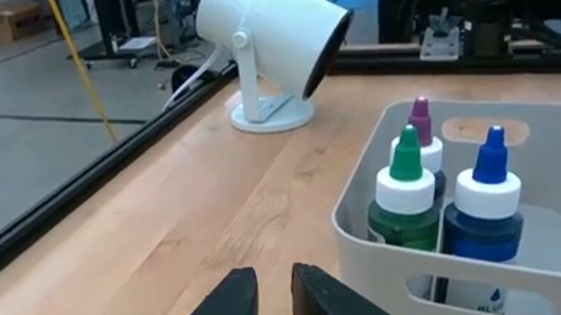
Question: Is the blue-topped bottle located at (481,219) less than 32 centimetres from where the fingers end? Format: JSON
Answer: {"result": true}

